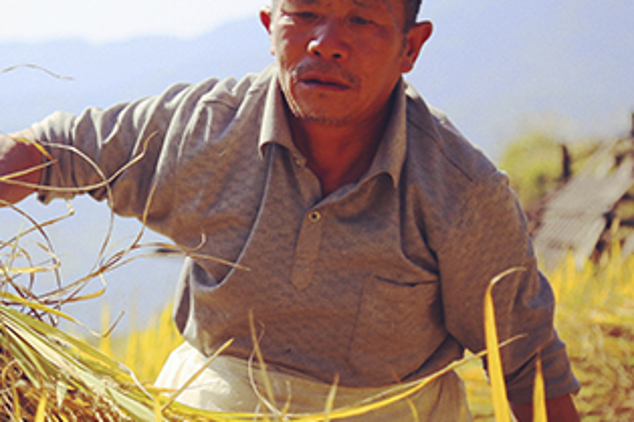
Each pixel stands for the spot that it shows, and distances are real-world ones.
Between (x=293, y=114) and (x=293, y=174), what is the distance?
0.38ft

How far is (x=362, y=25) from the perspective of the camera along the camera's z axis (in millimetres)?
1573

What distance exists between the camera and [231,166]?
1755 millimetres

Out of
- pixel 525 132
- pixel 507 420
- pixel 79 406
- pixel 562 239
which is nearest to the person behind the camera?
pixel 507 420

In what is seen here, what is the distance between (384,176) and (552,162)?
18345 millimetres

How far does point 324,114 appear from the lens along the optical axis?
1.59 m

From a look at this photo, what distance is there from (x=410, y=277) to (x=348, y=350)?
7.2 inches

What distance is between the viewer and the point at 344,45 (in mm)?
1553

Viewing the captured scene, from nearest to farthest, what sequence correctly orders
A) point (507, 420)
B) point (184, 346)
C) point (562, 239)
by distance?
point (507, 420)
point (184, 346)
point (562, 239)

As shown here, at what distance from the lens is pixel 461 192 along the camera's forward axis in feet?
5.55

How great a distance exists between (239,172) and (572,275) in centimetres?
353

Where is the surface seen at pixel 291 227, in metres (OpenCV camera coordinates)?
(-0.05, 0.03, 1.71)

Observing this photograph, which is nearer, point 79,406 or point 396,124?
point 79,406

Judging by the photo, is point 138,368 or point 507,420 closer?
point 507,420

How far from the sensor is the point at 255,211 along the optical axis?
1.74 metres

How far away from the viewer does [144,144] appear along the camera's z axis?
1.75 metres

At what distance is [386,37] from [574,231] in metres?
8.29

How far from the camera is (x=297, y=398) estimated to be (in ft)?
5.54

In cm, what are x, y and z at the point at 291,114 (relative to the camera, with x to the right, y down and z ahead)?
(-5, -19, 174)

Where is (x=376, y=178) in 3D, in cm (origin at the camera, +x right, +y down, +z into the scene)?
(11, -6, 170)

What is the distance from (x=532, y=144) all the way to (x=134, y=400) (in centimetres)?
2151

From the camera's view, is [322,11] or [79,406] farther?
[322,11]

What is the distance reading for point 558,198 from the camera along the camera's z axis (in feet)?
33.1
